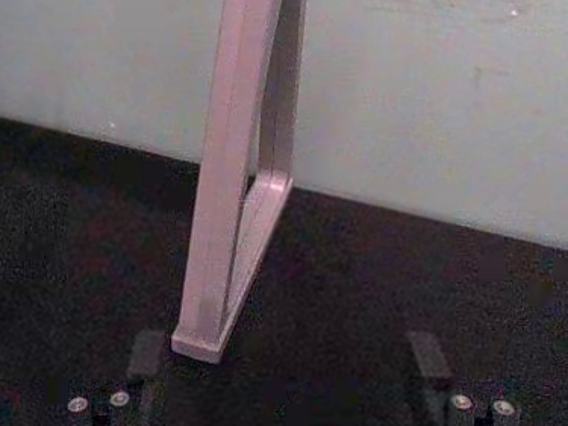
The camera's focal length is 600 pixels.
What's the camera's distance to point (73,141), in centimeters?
45.3 centimeters

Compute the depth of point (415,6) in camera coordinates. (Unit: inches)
14.1 inches

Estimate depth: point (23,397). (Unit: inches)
11.0 inches

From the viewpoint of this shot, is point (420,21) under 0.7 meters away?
yes

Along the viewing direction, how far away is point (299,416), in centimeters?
29.3 centimeters

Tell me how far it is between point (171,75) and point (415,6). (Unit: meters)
0.176 meters

